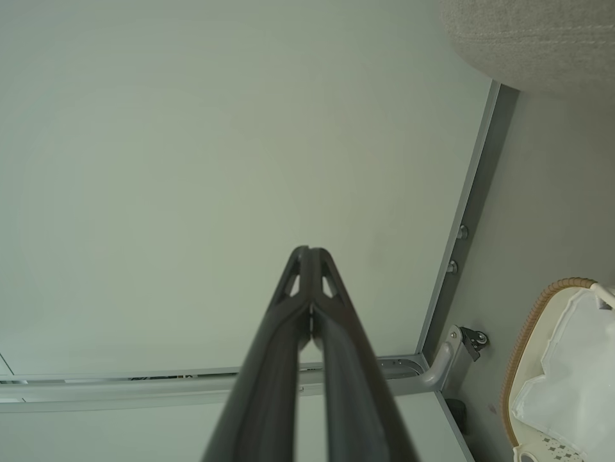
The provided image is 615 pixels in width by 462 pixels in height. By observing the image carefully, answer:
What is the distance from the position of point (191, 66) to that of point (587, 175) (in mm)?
662

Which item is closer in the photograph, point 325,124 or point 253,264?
point 325,124

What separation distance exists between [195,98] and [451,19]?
0.421m

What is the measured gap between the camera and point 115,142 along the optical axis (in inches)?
21.80

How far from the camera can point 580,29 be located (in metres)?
0.164

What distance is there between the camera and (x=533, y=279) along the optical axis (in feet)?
1.942

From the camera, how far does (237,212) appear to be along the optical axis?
0.653 meters

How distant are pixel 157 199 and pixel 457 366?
2.789 ft

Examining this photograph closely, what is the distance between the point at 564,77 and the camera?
0.678 feet

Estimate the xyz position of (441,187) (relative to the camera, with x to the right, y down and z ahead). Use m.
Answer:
(0.288, -0.094, 0.676)

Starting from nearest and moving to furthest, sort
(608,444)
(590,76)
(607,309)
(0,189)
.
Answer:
(590,76) → (607,309) → (608,444) → (0,189)

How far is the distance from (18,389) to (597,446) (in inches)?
45.71

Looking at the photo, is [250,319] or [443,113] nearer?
[443,113]

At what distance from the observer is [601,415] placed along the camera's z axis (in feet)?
1.321

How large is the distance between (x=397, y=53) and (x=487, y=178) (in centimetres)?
36.4

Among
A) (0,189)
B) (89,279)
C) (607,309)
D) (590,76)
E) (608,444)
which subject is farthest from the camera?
(89,279)

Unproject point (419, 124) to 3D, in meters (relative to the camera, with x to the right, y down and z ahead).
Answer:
(0.216, -0.206, 0.607)

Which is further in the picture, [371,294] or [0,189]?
[371,294]

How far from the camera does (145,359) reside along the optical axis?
2.654ft

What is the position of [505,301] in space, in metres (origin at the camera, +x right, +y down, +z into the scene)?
(0.423, 0.150, 0.670)

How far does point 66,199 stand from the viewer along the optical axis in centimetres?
58.7

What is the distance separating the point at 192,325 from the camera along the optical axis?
774mm

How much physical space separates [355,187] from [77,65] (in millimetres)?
538
